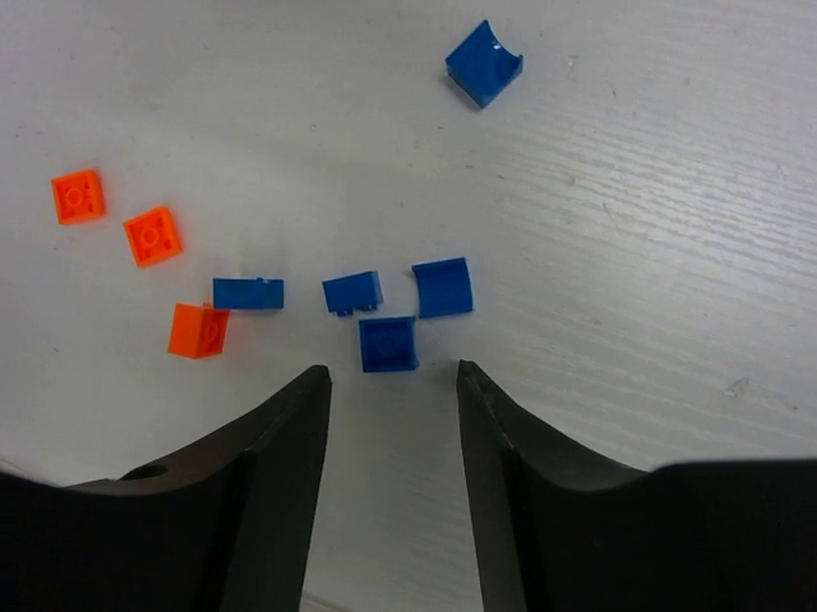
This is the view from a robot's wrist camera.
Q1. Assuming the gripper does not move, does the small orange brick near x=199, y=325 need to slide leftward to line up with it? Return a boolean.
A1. false

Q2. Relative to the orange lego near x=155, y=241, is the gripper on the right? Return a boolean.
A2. true

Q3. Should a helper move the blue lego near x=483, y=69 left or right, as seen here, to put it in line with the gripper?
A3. left

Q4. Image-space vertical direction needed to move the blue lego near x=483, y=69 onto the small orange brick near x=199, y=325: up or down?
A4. down

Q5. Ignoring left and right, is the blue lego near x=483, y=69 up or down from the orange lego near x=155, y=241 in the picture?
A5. up

